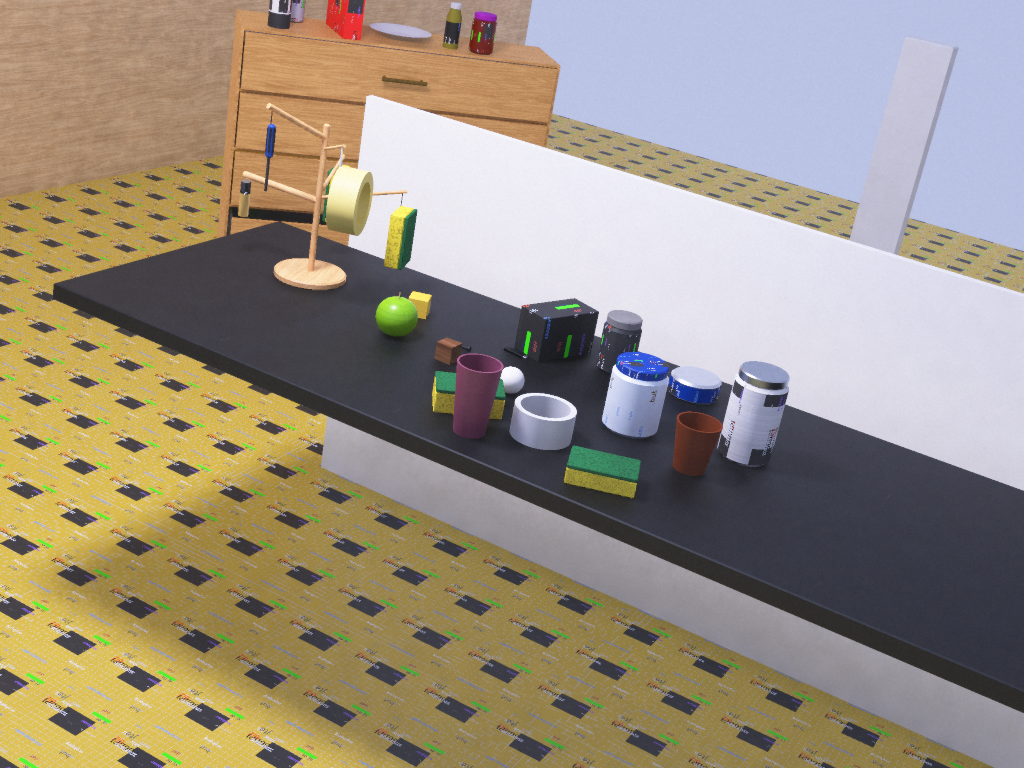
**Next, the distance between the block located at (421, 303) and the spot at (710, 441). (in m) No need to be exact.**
0.6 metres.

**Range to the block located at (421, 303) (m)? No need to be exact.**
2.4 metres.

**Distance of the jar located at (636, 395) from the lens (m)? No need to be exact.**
2.1 metres.

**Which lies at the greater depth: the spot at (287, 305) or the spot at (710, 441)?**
The spot at (287, 305).

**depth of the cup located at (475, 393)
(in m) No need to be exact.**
2.0 metres.

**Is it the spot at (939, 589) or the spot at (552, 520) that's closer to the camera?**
The spot at (939, 589).

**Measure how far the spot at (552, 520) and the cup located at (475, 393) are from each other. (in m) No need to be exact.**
1.0 metres.

